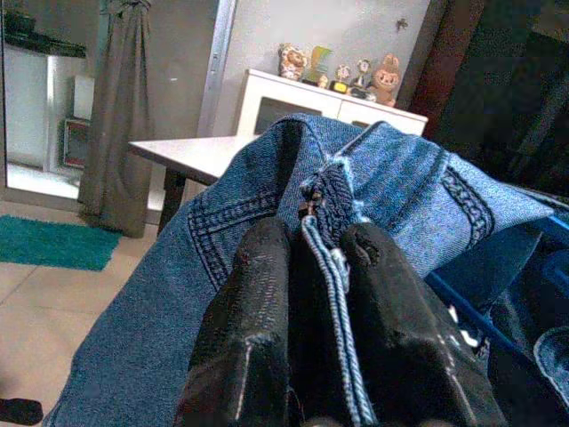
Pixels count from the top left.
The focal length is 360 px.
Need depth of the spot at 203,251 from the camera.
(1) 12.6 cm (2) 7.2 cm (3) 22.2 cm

(1)

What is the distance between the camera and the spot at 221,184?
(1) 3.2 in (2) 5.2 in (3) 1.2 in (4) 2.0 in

(2)

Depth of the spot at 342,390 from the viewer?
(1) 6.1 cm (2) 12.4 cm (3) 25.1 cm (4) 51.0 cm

(1)

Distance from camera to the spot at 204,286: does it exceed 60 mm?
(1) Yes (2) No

(1)

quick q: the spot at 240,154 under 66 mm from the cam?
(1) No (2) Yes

(1)

